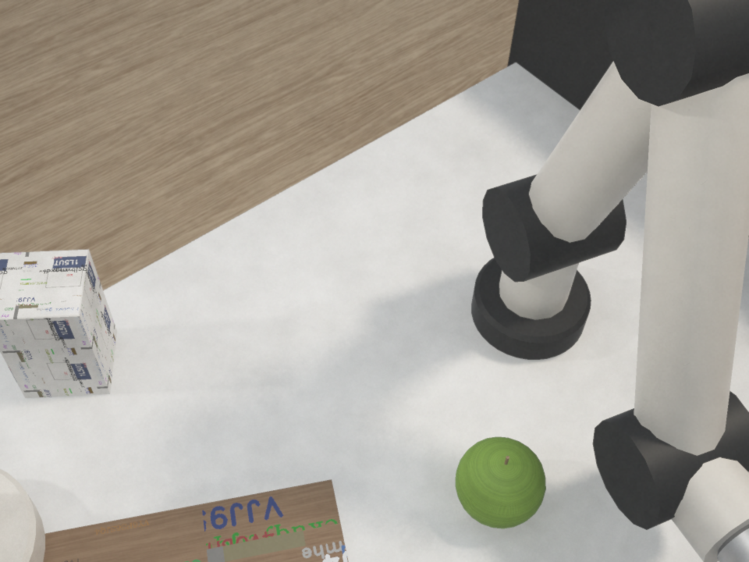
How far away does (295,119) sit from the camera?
92.83 inches

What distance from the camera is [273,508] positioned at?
0.738m

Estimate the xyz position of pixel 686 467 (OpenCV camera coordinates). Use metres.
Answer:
(0.206, 0.123, 0.621)

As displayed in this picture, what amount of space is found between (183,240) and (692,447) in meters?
1.636

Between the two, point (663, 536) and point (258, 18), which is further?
point (258, 18)

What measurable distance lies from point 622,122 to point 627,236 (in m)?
0.369

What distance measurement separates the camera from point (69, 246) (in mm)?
2096

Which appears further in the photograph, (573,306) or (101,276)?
(101,276)

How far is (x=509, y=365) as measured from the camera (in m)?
0.826

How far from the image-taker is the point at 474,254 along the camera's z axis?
0.901 metres

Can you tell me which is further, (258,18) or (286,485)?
(258,18)

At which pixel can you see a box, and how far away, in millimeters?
(55, 324), 713 millimeters

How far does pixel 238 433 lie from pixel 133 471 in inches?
3.49

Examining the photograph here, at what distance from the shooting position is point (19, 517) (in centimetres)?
69.2

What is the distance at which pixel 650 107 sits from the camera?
0.543m

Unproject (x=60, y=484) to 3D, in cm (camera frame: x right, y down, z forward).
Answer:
(-25.0, 16.2, 74.9)

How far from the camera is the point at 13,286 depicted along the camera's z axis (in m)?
0.721

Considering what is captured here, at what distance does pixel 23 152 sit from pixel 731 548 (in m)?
2.040
